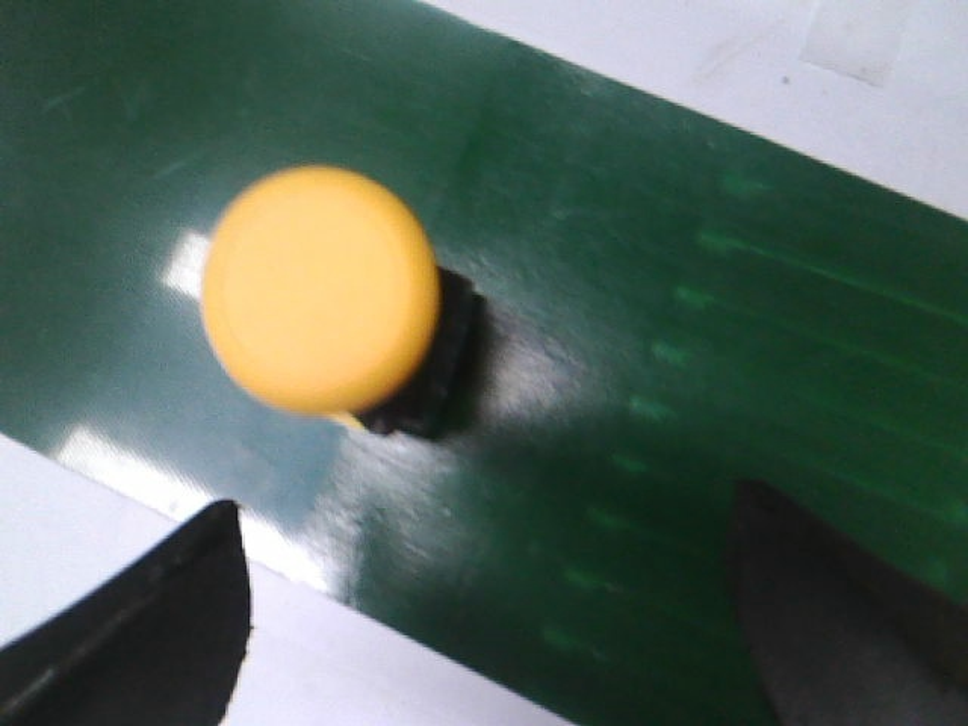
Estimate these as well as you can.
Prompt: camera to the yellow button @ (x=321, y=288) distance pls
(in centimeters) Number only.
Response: 10.3

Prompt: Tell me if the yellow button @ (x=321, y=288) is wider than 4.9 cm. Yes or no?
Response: no

